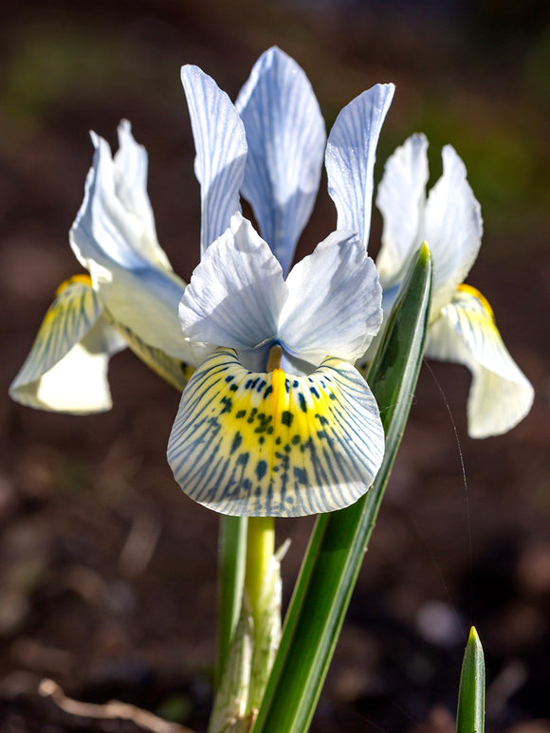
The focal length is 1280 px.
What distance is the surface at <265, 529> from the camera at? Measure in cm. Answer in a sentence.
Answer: Measured from the camera, the surface at <265, 529> is 16.2 centimetres away.
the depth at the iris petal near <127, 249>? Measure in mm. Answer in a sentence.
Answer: In this image, the depth of the iris petal near <127, 249> is roughly 165 millimetres.
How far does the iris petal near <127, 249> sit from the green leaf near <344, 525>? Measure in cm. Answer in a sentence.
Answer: A string stretched from the green leaf near <344, 525> to the iris petal near <127, 249> would measure 4.6 centimetres.
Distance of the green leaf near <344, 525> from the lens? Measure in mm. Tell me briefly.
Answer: The depth of the green leaf near <344, 525> is 148 millimetres.
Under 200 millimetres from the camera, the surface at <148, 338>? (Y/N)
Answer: Y
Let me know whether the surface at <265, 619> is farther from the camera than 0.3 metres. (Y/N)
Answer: N
